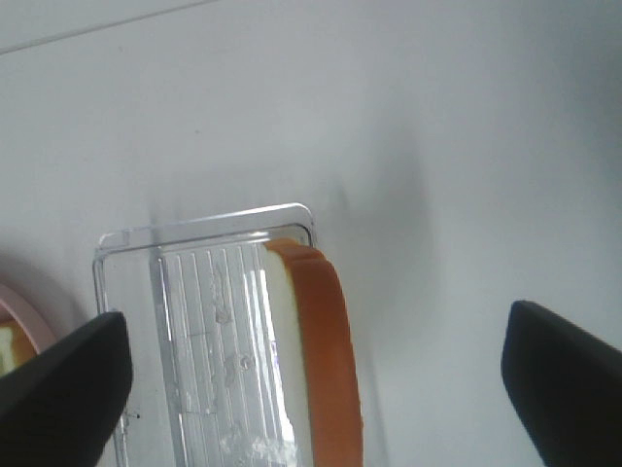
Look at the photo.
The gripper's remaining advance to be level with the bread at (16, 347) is 176 mm.
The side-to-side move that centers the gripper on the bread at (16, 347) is 192 mm to the left.
